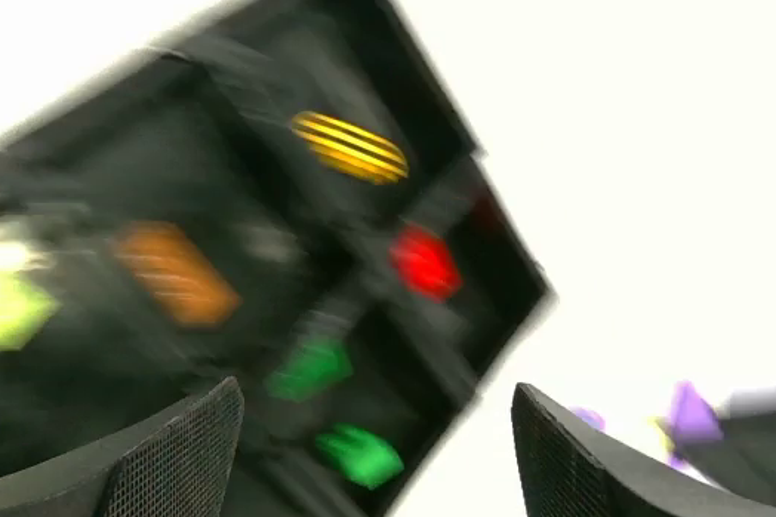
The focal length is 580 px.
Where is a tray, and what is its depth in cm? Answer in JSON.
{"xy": [102, 153], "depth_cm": 33.4}
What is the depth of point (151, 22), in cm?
34.7
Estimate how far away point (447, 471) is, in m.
0.53
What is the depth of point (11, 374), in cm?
31.1
